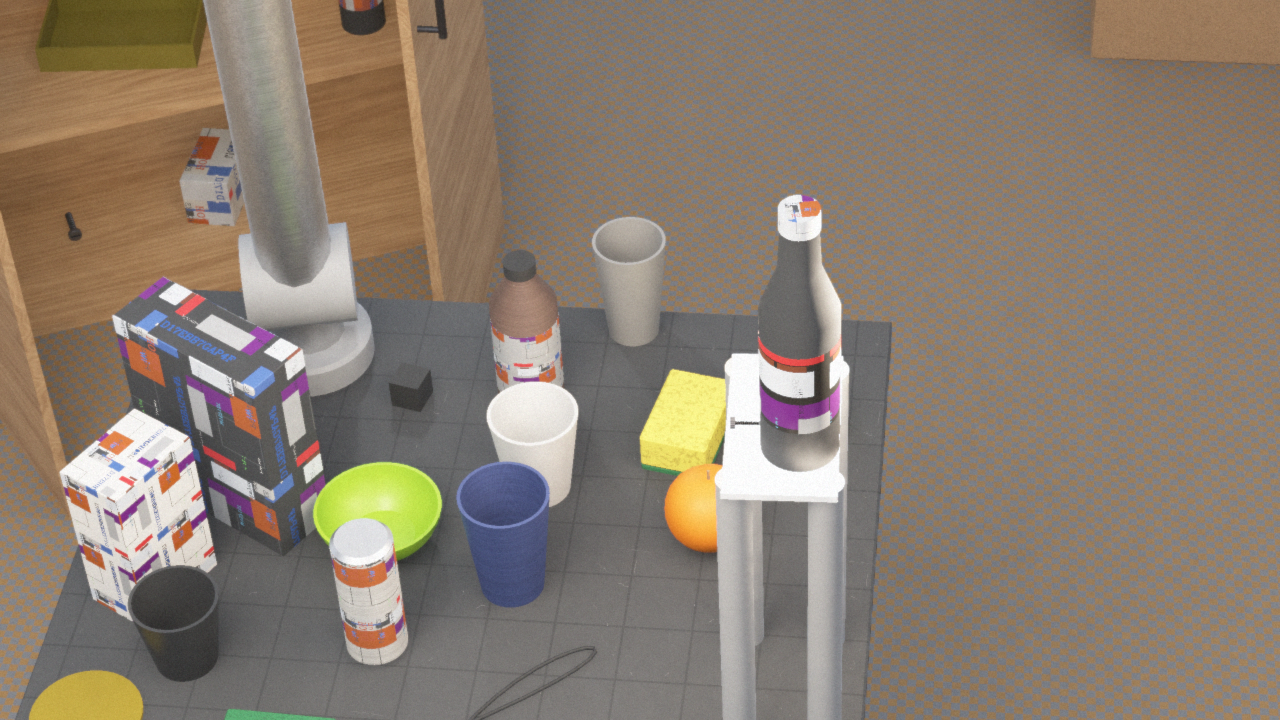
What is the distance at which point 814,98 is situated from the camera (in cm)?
406.2

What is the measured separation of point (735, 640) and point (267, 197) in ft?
1.998

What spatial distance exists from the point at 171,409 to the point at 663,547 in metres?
0.451

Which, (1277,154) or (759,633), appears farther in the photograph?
(1277,154)

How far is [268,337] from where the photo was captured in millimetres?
2333

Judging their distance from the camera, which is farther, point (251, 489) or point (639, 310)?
point (639, 310)

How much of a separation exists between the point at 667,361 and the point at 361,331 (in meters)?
0.293

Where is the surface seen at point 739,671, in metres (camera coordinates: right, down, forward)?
(0.079, 0.247, 2.161)

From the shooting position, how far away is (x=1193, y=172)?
389.9 centimetres

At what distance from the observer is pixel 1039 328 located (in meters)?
3.671

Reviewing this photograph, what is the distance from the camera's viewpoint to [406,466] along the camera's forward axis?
8.029 feet

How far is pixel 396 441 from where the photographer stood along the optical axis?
2.527m

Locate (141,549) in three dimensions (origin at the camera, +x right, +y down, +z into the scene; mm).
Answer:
(-424, 161, 2316)

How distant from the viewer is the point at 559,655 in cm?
232.2

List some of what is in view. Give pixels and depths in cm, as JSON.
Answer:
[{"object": "bottle", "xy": [525, 325], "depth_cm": 246.9}, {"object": "box", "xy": [136, 507], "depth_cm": 228.7}]

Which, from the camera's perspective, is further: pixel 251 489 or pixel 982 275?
pixel 982 275

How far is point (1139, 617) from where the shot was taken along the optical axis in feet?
10.781

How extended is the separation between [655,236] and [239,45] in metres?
0.489
